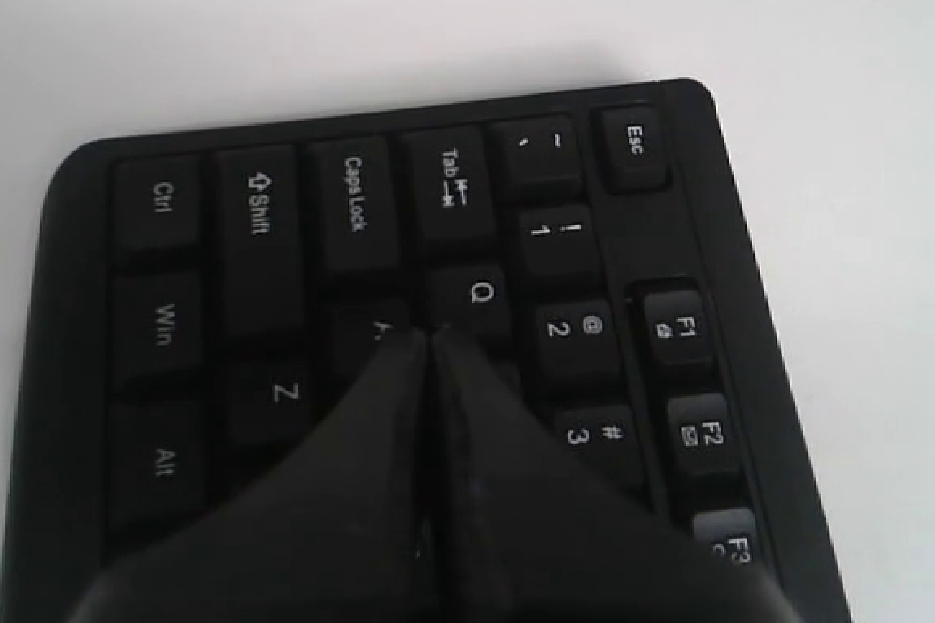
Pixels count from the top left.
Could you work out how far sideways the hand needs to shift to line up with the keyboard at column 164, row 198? Left 4.9 cm.
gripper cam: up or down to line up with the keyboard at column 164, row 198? Up.
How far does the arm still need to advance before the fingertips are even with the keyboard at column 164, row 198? Approximately 4.2 cm.
